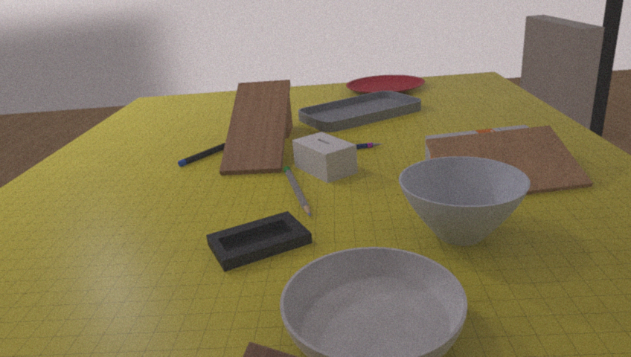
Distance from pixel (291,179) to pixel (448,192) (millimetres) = 179 millimeters
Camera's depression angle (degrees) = 23°
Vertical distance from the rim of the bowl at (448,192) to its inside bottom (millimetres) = 50 millimeters
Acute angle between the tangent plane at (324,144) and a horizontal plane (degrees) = 2°
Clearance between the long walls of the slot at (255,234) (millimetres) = 26 millimeters
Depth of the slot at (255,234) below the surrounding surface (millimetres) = 9 millimeters
